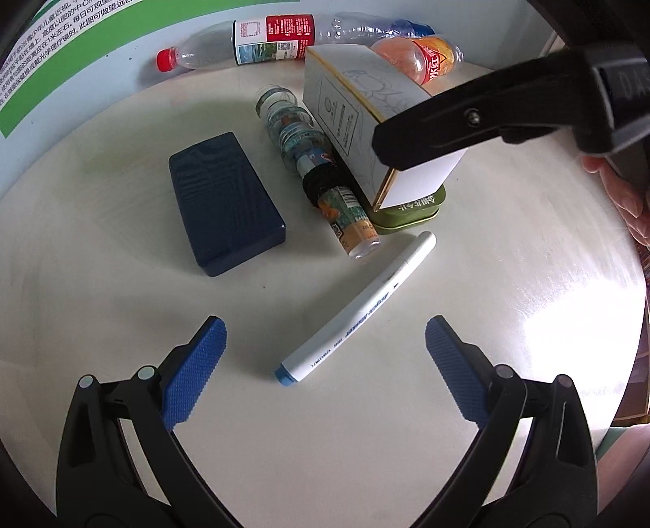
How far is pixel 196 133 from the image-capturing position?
17.4 cm

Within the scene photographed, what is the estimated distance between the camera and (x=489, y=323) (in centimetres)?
13.8

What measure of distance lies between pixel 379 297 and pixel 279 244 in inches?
2.51

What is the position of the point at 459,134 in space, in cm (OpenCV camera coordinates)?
(3.8, -3.5, 5.9)

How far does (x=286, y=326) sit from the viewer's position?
12.6 cm

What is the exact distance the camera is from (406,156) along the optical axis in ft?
0.249

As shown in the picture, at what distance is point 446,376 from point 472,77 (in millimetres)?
462

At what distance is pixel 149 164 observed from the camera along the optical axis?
15.8 cm

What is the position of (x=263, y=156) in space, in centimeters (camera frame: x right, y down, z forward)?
(-4.6, -7.1, 16.8)

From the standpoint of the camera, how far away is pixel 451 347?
8.3cm

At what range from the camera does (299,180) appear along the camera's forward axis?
6.38 inches

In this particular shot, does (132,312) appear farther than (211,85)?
No

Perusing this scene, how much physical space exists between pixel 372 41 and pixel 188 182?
30.6 centimetres

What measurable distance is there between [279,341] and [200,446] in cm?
8.1

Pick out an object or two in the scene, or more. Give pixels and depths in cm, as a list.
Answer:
- white rose-printed carton [366,122]: 10.1 cm

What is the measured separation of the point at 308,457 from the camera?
0.327 ft

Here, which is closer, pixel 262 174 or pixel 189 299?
pixel 189 299

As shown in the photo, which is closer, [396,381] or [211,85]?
[396,381]
